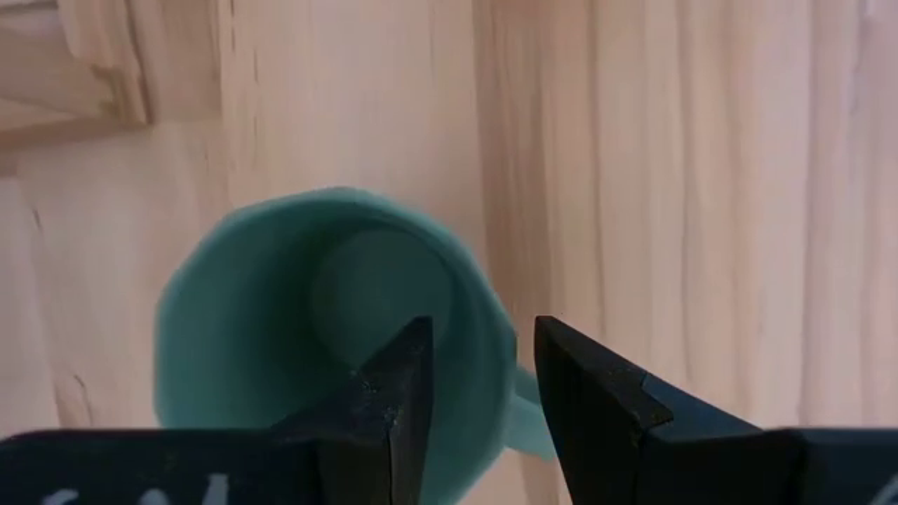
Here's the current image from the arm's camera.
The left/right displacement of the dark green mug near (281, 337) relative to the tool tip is 0.07 m to the left.
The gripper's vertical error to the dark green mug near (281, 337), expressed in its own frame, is 0.03 m down.
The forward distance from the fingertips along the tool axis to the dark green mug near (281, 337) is 0.05 m.
